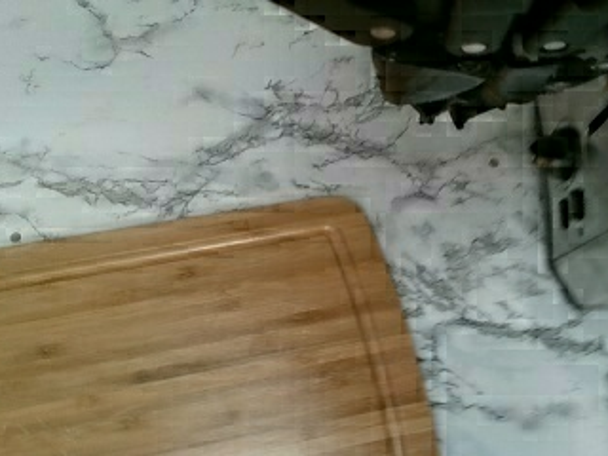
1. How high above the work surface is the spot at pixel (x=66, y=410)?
1.9 cm
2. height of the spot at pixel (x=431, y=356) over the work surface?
0.0 cm
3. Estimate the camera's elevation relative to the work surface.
34.5 cm
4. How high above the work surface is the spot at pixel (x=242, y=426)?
1.8 cm
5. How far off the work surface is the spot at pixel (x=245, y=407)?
1.8 cm
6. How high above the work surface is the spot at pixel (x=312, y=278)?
1.9 cm
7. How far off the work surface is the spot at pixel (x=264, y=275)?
1.9 cm
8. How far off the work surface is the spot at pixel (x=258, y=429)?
1.8 cm
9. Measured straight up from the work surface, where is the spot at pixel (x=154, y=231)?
1.9 cm
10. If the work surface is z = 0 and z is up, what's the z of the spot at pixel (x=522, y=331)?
0.0 cm
